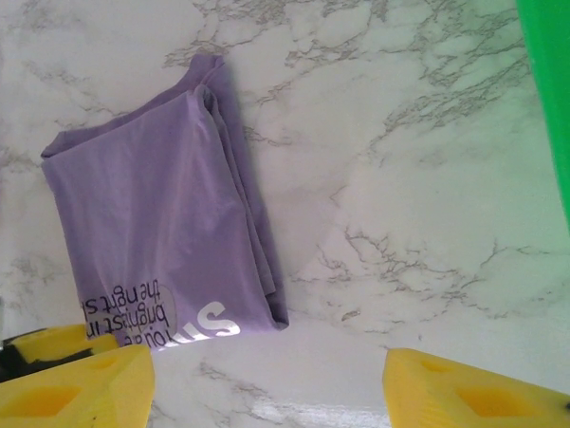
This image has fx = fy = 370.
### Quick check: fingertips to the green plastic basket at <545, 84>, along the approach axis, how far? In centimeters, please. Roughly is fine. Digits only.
8

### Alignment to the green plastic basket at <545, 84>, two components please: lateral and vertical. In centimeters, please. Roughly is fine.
right by 10 and up by 6

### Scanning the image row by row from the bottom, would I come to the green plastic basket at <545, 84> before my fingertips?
no

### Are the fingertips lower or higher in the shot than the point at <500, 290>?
lower

